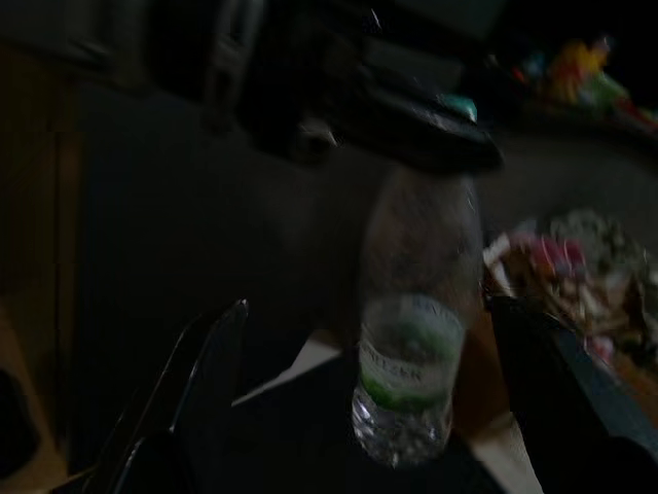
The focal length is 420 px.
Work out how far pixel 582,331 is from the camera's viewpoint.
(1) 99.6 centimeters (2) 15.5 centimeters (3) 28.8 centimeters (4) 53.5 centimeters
(1) 99.6 centimeters
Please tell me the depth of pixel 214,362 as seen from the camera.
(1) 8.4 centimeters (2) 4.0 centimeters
(1) 8.4 centimeters
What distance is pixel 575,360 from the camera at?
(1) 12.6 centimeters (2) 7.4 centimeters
(2) 7.4 centimeters
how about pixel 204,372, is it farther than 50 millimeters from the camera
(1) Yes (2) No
(1) Yes
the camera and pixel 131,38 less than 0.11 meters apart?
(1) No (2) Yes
(1) No
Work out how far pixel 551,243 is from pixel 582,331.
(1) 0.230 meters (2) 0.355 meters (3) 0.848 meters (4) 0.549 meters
(1) 0.230 meters
